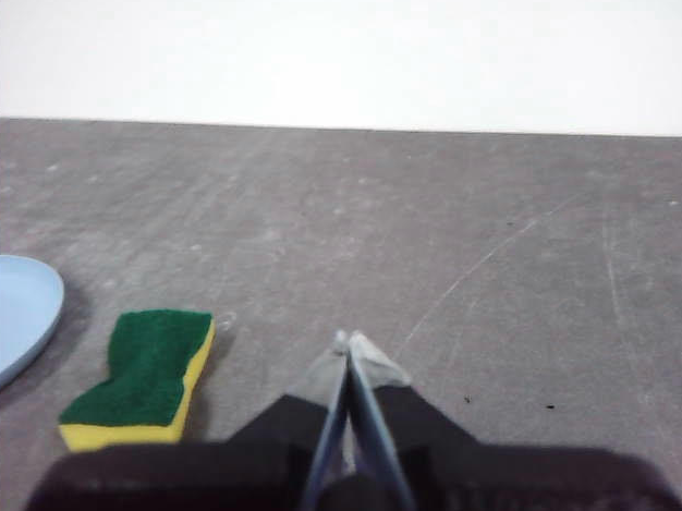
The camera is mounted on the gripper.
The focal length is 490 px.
Along the viewing direction, how far away is pixel column 349, row 500?

86 mm

I'm wondering how far pixel column 569, row 77 is from pixel column 349, row 500.

764 mm

Work out how far pixel column 162, row 69 is from the camera's viewpoint.

796 mm

